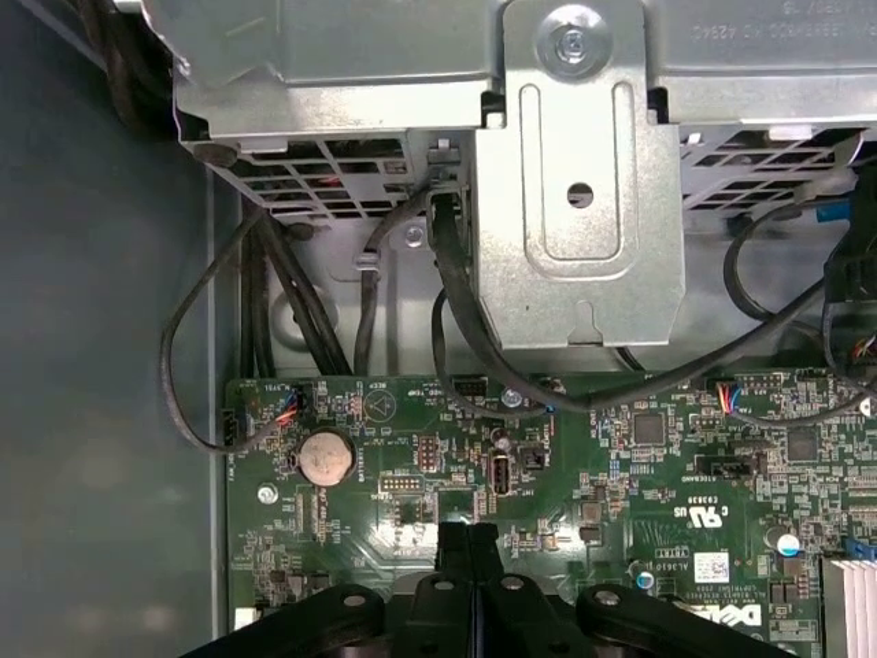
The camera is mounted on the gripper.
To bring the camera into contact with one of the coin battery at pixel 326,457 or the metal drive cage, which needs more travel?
the coin battery

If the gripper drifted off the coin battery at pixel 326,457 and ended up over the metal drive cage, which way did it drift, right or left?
right

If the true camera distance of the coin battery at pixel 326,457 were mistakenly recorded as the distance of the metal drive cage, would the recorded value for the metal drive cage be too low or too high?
too high

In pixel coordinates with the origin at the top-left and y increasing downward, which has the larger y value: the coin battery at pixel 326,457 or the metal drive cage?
the coin battery

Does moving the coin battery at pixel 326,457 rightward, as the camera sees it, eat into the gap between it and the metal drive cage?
yes

